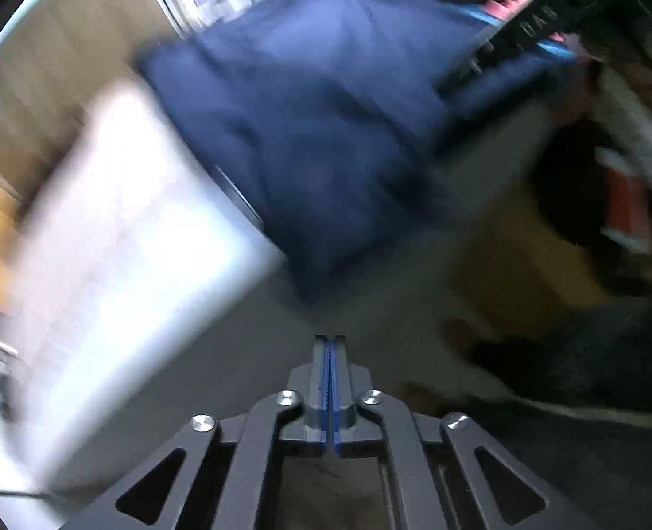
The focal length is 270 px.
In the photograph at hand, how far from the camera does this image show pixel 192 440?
57mm

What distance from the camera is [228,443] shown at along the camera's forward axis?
62 millimetres

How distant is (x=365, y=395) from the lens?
79mm

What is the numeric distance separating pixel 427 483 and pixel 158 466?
0.213ft

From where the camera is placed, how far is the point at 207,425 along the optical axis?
0.209ft

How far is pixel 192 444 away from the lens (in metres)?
0.055

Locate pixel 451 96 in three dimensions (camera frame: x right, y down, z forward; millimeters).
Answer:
(92, -125, 160)

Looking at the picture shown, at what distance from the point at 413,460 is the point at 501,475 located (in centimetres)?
2.6

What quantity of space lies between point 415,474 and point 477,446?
2.1 cm

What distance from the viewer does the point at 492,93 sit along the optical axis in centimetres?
16.1

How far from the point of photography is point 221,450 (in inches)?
2.39

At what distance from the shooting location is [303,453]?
67mm

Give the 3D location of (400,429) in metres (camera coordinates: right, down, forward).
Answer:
(0.020, 0.044, 0.062)

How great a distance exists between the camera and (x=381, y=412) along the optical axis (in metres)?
0.070

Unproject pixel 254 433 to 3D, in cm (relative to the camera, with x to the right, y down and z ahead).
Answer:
(-1.9, 4.4, 6.1)
